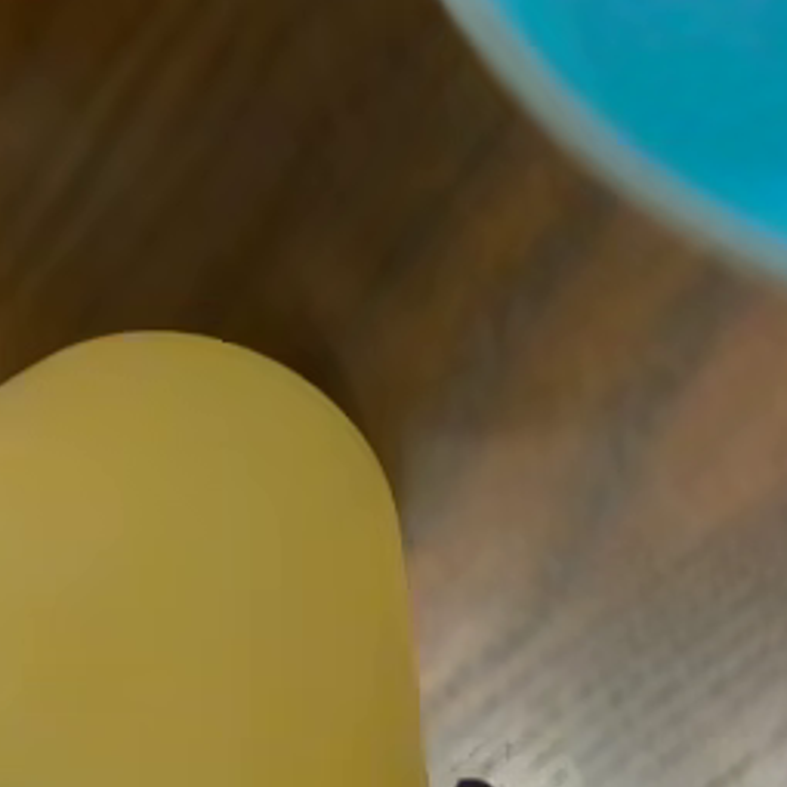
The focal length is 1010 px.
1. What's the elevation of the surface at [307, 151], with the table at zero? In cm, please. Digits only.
0.0
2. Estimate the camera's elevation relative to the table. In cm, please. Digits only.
13.6
